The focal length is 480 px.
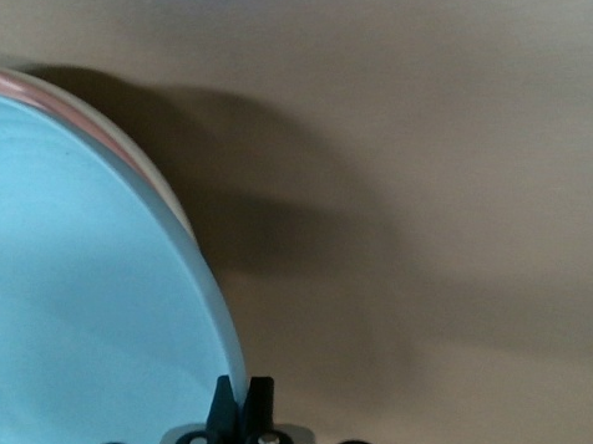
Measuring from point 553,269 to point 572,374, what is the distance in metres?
0.053

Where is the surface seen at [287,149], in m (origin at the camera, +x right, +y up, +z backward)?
(-0.004, 0.030, -0.203)

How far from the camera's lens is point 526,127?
0.174m

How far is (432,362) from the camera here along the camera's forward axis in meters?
0.226

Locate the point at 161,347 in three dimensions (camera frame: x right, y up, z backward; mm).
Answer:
(-52, -48, -182)

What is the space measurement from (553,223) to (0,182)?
211 mm

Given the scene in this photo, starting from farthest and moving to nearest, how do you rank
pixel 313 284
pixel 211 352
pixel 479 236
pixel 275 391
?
pixel 275 391
pixel 313 284
pixel 479 236
pixel 211 352

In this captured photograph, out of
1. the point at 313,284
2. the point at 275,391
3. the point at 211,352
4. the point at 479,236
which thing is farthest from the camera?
the point at 275,391

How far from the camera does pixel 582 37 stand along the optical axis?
6.23 inches

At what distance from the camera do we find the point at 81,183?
6.55 inches

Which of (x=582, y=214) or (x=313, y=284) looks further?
(x=313, y=284)

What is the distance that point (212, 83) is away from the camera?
0.655ft

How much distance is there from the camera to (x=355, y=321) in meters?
0.229

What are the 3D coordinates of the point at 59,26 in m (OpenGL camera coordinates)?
(-0.105, 0.087, -0.209)

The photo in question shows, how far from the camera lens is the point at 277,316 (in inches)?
9.47

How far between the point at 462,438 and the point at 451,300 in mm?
81

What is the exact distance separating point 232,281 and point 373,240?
0.075 m

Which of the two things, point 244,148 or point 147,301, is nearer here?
point 147,301

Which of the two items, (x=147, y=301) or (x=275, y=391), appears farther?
(x=275, y=391)

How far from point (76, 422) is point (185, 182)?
0.119 meters

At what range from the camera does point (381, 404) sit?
0.246 metres

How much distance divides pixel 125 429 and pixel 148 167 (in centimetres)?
11.8

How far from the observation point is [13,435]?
0.224m
